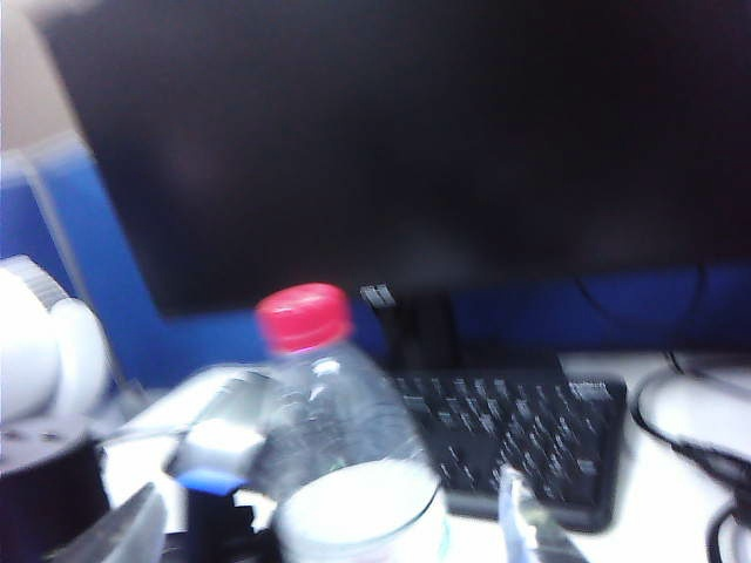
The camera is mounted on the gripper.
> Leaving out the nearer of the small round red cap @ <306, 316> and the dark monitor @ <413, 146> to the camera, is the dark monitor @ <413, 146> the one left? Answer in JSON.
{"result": "yes"}
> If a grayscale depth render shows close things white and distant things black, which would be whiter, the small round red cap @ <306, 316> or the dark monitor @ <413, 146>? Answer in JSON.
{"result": "the small round red cap"}
